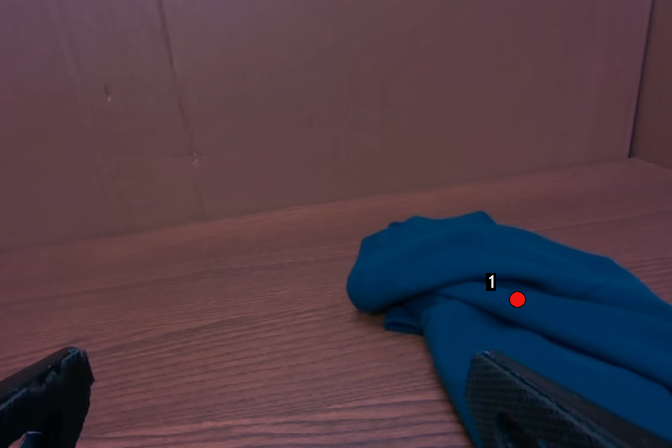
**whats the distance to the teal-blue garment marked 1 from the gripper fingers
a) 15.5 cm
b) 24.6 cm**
b

